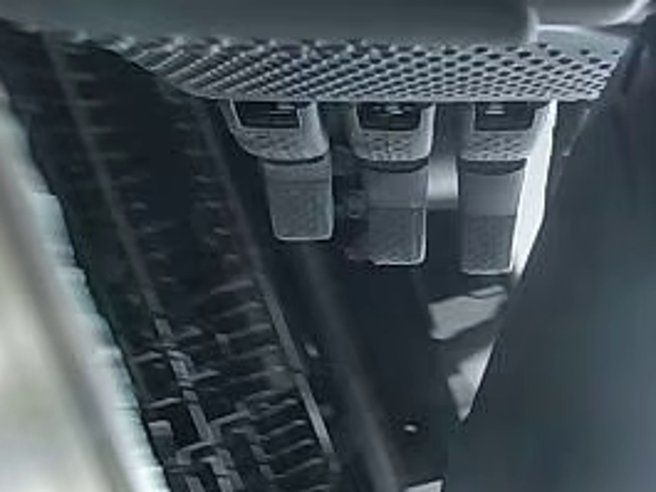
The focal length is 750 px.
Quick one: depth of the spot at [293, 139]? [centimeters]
14.9 centimeters or so.
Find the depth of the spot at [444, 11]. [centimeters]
I'd say 6.2 centimeters.
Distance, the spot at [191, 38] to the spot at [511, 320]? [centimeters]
Straight line: 4.5 centimeters.
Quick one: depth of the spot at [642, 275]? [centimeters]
Close to 6.6 centimeters.
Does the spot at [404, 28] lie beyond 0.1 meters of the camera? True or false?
False.
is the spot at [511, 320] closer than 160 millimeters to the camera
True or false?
True.
